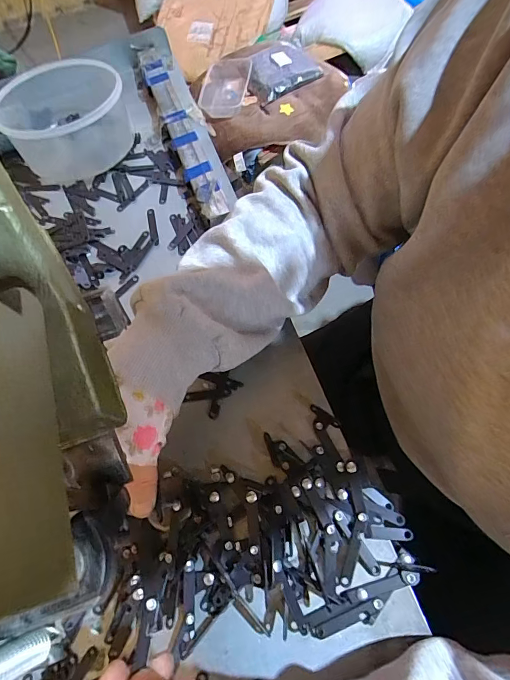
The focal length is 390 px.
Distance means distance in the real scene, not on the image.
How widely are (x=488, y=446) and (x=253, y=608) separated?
20.5 centimetres

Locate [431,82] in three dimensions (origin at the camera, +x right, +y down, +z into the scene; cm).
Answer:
(10.1, -14.8, 22.4)

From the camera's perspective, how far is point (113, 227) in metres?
0.451

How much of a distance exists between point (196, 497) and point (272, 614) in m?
0.100

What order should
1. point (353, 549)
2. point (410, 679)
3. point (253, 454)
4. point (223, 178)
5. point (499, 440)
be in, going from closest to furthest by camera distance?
point (410, 679) < point (499, 440) < point (353, 549) < point (253, 454) < point (223, 178)

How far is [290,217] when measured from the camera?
1.010 ft

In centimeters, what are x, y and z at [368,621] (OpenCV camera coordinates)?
(8.0, 20.0, 27.6)

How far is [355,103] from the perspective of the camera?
13.04 inches

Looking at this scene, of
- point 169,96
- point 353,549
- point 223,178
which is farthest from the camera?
point 169,96

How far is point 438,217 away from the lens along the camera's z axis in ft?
0.769

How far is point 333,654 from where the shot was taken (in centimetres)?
27.1

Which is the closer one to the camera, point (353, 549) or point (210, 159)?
point (353, 549)

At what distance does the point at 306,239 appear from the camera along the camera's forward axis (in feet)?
1.023

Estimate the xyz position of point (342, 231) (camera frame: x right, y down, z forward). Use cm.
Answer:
(7.3, -8.9, 32.2)

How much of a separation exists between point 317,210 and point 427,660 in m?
0.317

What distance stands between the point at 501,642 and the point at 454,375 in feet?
0.991

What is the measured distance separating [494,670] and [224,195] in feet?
1.487

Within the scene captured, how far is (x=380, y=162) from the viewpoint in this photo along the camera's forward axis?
277 mm

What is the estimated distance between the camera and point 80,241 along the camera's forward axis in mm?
444

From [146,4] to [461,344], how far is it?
237.4 centimetres

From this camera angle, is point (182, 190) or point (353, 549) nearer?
point (353, 549)

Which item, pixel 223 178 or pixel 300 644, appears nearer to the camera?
pixel 300 644

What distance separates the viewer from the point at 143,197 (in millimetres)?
469
